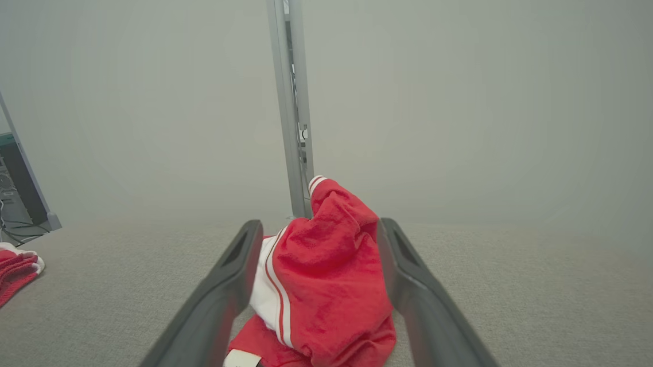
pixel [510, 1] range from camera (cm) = 57.5
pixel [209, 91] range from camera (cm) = 74.4
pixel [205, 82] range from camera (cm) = 73.8
